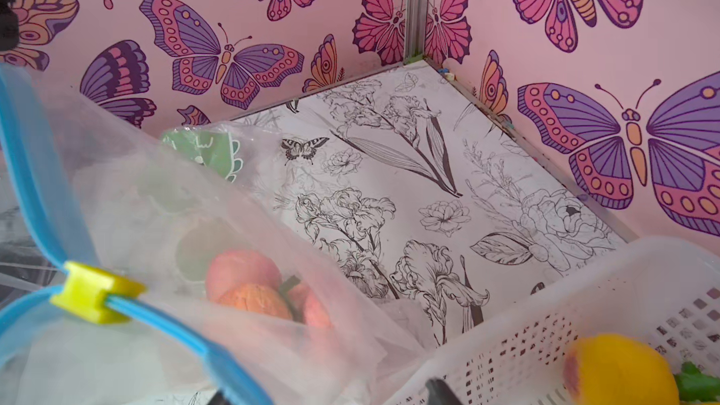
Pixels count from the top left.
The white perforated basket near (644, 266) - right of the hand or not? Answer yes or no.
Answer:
Yes.
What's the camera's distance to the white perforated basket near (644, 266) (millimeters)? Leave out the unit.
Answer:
286
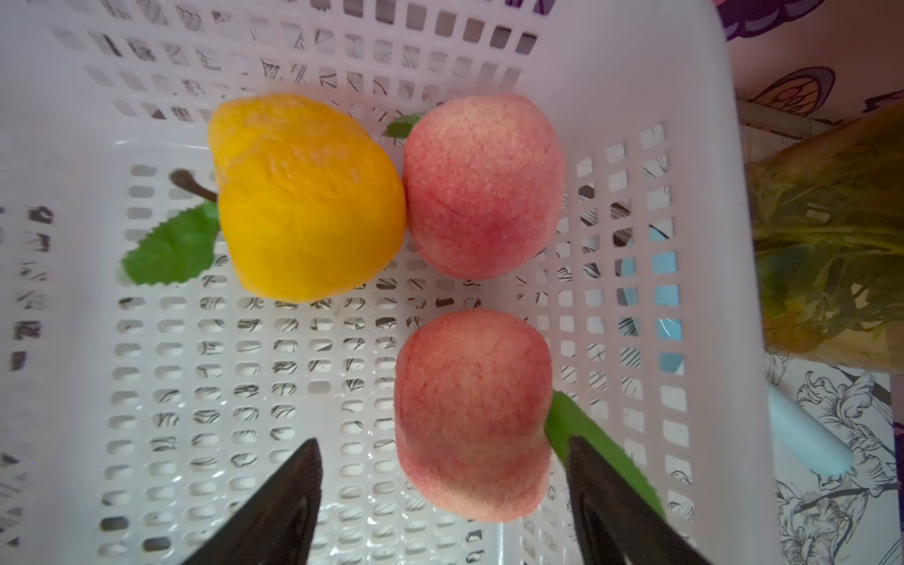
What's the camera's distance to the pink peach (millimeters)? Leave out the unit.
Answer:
104
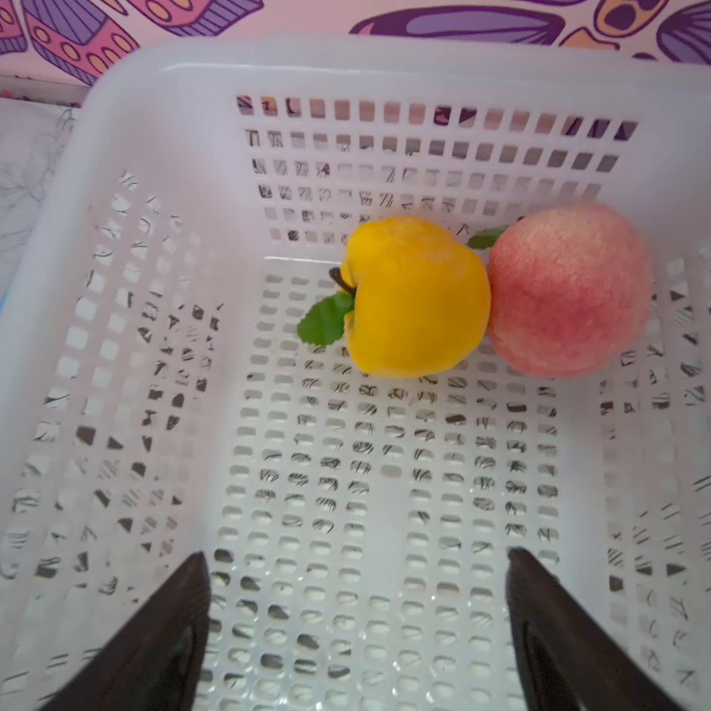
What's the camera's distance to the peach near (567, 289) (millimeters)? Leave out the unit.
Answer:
157
